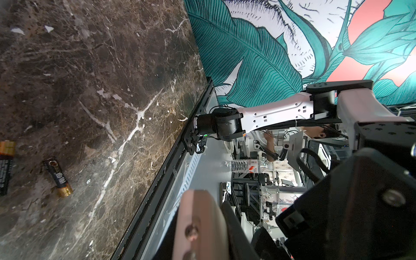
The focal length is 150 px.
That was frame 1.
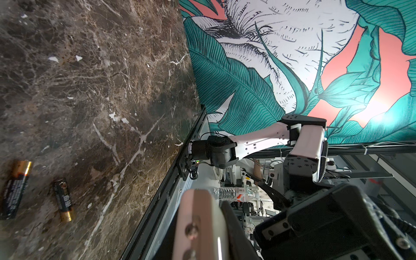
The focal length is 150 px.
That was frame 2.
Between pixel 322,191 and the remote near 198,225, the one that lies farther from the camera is pixel 322,191.
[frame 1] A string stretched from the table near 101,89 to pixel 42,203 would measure 140 millimeters.
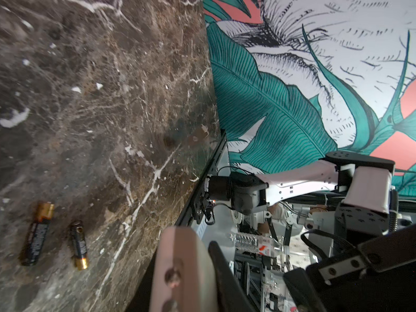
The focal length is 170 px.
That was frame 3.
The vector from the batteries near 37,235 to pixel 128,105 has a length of 163 millimeters.
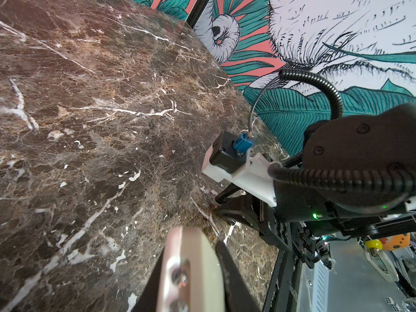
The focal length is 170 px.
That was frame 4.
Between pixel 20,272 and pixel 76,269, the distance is 38 millimeters.
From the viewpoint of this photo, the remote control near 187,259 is 61 millimeters away.
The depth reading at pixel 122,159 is 232 millimeters.
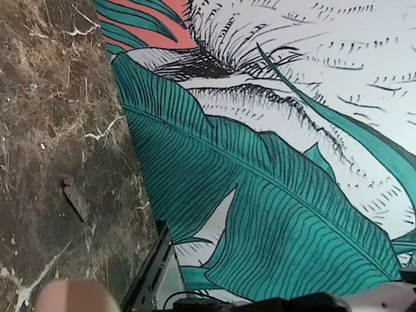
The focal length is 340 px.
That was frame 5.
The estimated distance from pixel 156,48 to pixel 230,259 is 437 millimeters.
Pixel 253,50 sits 700 millimeters from the camera.
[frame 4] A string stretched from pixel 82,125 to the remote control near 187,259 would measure 233 millimeters.
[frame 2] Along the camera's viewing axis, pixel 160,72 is 369 millimeters out.
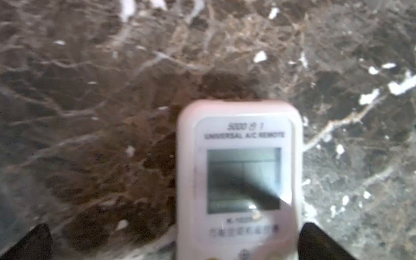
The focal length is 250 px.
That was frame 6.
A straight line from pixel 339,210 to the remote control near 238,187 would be 68 millimeters long.
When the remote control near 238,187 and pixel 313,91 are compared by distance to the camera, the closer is the remote control near 238,187.
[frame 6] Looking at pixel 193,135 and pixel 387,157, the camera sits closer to pixel 193,135.
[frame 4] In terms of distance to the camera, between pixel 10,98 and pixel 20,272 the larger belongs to pixel 10,98.
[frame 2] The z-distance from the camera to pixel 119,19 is 254 millimeters.
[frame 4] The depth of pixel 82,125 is 217 millimeters.
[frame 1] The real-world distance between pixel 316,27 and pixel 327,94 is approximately 293 millimeters.
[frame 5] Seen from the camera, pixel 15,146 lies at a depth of 310 millimeters.
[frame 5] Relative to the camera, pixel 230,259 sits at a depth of 777 millimeters.
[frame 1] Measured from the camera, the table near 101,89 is 215 millimeters away.
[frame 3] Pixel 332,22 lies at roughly 516 millimeters from the camera.
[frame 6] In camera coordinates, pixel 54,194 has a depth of 103 millimeters.
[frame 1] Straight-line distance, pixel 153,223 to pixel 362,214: 98 millimeters.
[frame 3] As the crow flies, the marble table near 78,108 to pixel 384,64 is 734 millimeters.
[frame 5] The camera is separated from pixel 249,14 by 689 millimeters.
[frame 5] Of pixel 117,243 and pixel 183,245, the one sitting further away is pixel 183,245.
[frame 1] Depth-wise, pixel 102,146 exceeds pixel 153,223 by 130 millimeters.
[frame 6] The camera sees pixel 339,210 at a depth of 142 millimeters.
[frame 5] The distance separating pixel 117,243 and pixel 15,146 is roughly 244 millimeters.
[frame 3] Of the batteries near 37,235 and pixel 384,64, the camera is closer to the batteries near 37,235.
